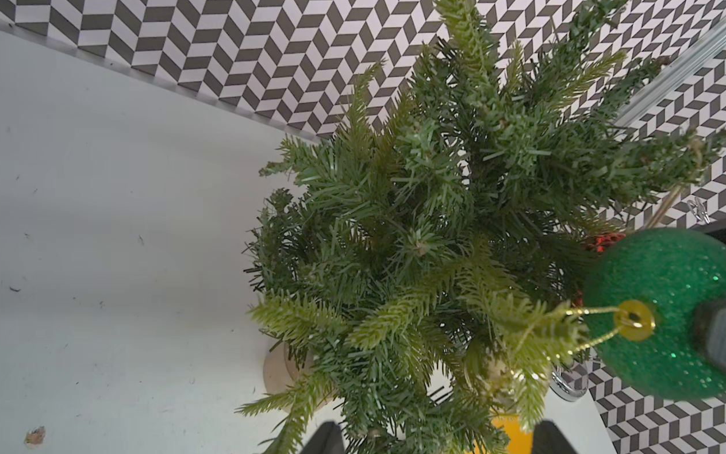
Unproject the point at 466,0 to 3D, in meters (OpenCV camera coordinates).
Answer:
(0.046, -0.093, 0.159)

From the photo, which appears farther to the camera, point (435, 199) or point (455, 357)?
point (455, 357)

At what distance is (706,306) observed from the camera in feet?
0.339

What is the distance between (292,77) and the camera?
20.93 inches

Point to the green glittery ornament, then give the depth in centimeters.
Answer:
[665, 307], 11.1 centimeters

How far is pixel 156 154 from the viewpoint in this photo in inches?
17.07

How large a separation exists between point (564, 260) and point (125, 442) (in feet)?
1.102

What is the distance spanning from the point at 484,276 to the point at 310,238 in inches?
4.03

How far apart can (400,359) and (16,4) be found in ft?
1.616

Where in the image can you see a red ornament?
(606, 242)

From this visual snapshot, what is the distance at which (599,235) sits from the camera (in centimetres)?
19.9

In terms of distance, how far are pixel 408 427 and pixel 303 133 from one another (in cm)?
47.9

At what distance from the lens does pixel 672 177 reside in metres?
0.166

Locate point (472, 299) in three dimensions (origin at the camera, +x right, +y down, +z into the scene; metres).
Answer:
(0.053, 0.031, 0.179)

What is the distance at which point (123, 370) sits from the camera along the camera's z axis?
1.107 ft

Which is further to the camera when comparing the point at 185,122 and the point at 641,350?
the point at 185,122

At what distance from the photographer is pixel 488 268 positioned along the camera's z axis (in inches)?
7.50

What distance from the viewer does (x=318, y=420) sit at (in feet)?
1.342

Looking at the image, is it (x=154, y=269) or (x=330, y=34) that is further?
(x=330, y=34)
